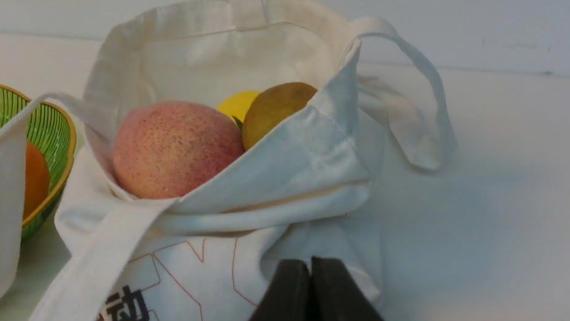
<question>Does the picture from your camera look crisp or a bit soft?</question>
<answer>A bit soft.</answer>
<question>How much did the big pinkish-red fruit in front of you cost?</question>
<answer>I can't tell its price from the photo.</answer>
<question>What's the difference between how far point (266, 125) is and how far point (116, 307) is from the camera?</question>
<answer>49mm</answer>
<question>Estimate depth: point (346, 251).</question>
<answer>305mm</answer>
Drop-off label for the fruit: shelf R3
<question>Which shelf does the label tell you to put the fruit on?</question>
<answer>The label says the fruit goes on shelf R3.</answer>
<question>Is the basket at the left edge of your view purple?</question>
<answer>No, it's green.</answer>
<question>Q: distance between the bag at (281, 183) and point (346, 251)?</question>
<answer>68mm</answer>
